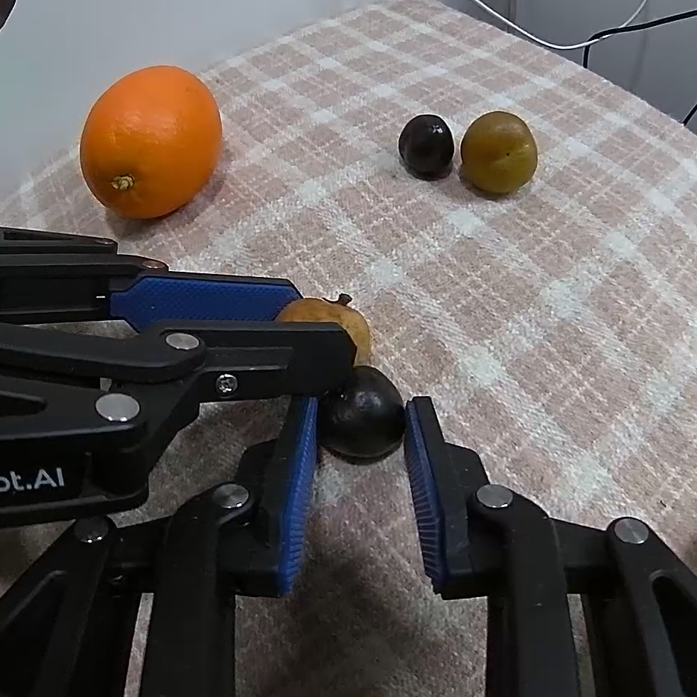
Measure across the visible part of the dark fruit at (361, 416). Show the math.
Actual size ≈ 2.6 cm
Edge pixels: (361, 365), (361, 459)
Size in the image = 459 − 365 = 94 px
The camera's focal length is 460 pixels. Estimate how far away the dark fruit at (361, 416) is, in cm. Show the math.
Distance from the camera = focal length × actual size / size in the image = 460 × 2.6 / 94 = 12.7 cm
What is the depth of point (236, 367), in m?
0.10
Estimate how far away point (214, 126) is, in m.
0.18
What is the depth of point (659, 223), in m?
0.16
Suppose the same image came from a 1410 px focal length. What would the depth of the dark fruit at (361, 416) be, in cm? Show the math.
Distance from the camera = focal length × actual size / size in the image = 1410 × 2.6 / 94 = 39.0 cm
